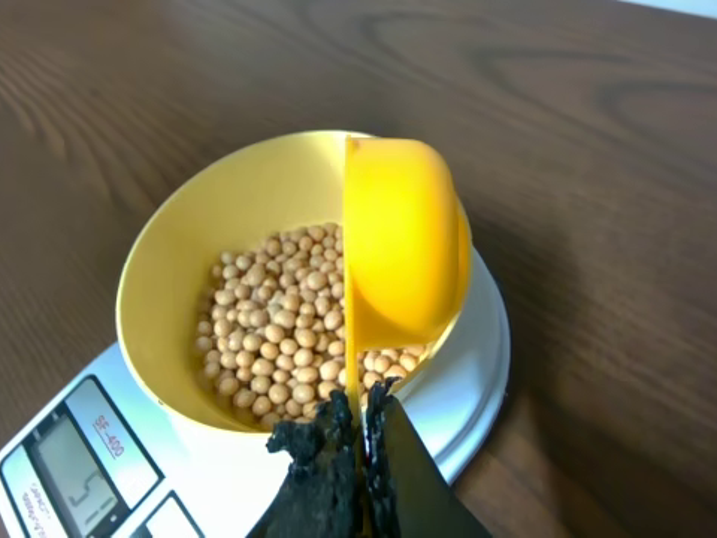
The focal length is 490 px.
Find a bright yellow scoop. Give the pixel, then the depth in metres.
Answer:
(399, 256), 0.116 metres

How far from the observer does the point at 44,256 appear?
0.30 meters

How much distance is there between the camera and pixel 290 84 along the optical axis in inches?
14.53

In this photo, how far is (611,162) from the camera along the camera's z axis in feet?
0.89

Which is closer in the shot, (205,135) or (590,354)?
(590,354)

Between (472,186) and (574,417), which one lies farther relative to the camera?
(472,186)

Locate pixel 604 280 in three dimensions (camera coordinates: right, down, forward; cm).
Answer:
(11.6, 0.5, 23.0)

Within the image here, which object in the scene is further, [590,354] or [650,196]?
[650,196]

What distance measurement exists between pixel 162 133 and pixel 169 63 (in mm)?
102

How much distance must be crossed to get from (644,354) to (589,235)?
6.6 cm

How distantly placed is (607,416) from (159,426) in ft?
0.60

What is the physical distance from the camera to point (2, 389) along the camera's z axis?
0.25 meters

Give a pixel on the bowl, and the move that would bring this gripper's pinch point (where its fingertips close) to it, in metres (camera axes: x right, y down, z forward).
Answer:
(165, 269), offset (-0.073, -0.034, 0.092)

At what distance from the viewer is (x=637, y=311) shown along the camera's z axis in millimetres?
219

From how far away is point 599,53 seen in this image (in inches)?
12.89

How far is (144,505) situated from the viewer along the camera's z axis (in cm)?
18.5

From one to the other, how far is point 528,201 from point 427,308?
0.17 m

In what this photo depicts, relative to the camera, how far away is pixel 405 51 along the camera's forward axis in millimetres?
369

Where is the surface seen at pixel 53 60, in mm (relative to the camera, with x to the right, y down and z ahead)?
(-301, -205, 464)
